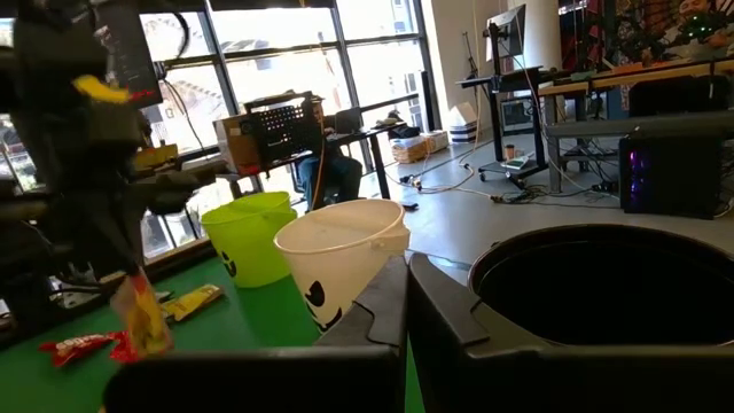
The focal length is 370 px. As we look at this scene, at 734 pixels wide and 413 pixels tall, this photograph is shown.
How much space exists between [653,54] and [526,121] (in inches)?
70.04

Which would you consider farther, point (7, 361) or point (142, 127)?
point (7, 361)

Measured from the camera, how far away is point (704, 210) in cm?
217.7

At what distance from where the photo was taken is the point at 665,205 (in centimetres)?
230.5

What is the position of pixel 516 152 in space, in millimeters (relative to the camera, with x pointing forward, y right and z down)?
(3917, 1494, -573)

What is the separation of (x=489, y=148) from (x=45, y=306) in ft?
16.49

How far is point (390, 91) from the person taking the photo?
5291 millimetres

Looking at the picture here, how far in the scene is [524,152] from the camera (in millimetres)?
3821

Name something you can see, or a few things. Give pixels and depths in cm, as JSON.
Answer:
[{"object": "black bucket", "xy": [596, 287], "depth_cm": 27.8}]

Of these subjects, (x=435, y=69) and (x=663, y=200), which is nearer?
(x=663, y=200)

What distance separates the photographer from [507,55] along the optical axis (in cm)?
313.0

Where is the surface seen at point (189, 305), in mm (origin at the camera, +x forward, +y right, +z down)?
(538, -269, 144)

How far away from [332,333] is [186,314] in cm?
53.8

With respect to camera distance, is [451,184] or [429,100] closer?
[451,184]

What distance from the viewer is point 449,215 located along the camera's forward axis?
3148 mm

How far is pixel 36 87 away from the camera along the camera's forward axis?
30.9cm

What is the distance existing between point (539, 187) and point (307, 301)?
3281mm

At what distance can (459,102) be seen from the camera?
232.36 inches
